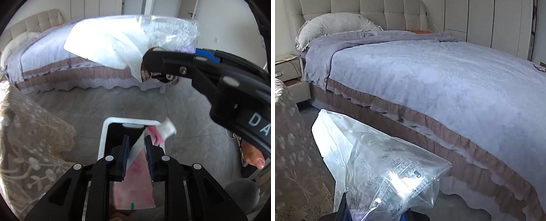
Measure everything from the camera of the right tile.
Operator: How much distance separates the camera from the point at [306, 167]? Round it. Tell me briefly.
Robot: Somewhere near 1 foot.
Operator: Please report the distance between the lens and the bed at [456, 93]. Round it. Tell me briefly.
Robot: About 2 feet from the camera.
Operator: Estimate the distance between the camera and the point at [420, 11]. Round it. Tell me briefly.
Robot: Close to 9 feet.
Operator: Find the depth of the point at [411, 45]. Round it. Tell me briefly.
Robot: 4 feet or so.
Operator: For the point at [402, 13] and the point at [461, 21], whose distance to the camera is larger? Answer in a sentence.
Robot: My answer is the point at [461, 21].
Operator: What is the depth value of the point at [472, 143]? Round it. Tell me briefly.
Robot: Close to 2 feet.
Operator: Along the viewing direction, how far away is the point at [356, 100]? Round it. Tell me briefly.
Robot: About 3 feet from the camera.
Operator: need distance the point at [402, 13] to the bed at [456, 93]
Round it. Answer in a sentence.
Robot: I'd say 7 feet.
